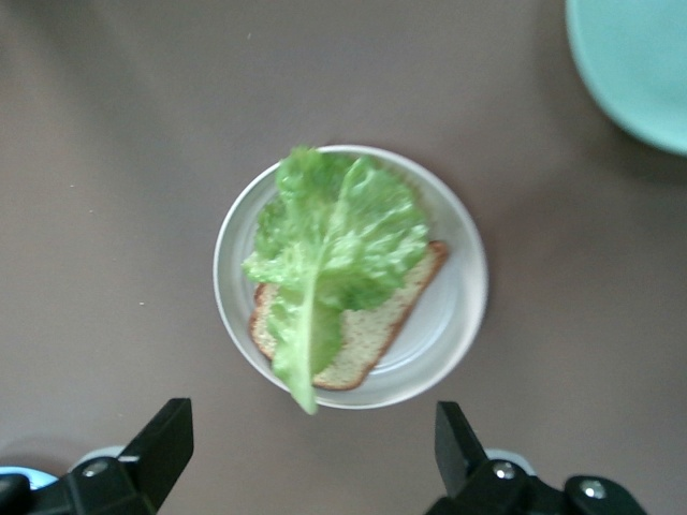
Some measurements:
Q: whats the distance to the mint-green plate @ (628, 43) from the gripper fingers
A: 11.0 in
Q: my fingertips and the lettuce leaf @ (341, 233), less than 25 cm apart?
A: Yes
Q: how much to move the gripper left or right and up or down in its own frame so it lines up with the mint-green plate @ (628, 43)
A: Right: 7.2 in, up: 7.1 in
